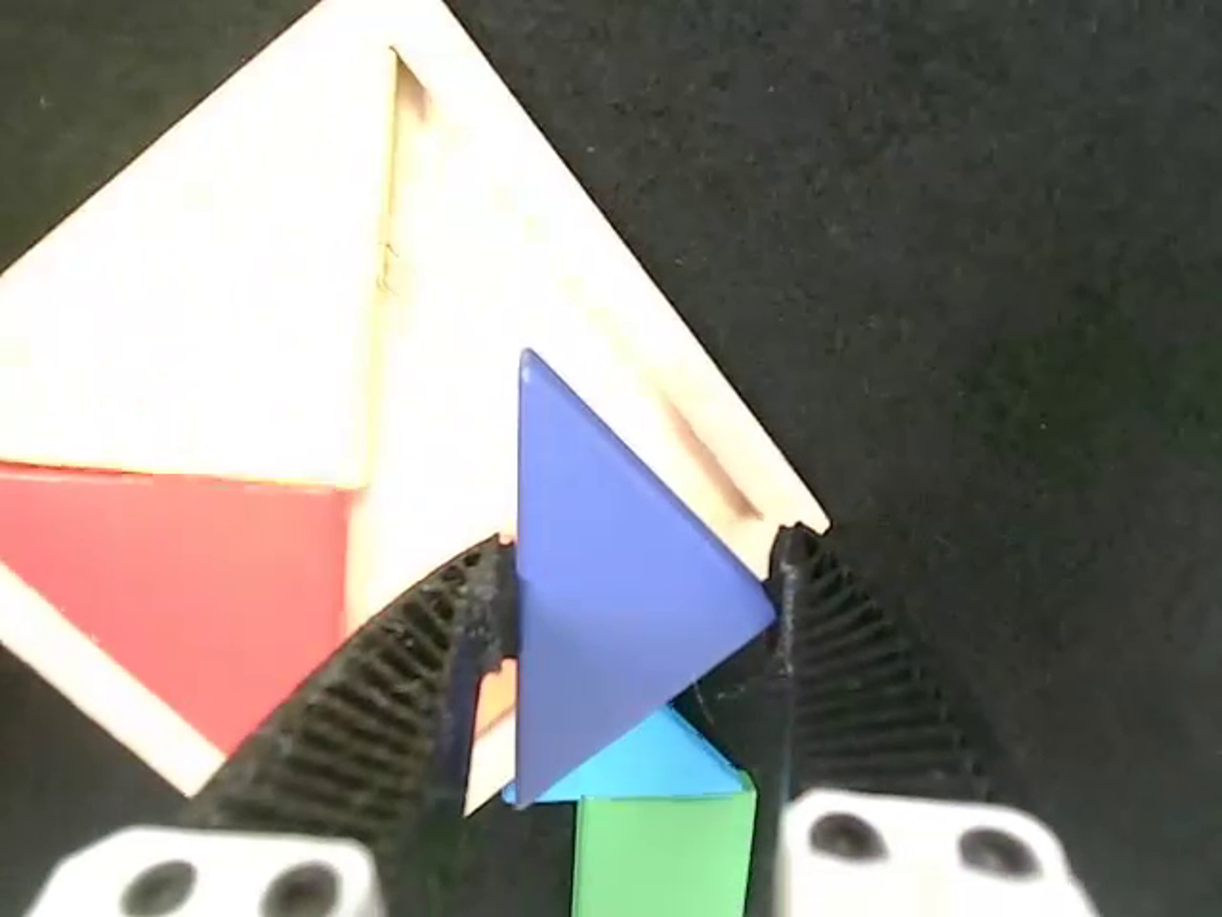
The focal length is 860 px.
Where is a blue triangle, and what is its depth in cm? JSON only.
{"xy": [634, 602], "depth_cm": 12.3}
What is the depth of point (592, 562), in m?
0.12
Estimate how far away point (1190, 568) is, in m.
0.19
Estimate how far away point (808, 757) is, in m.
0.09
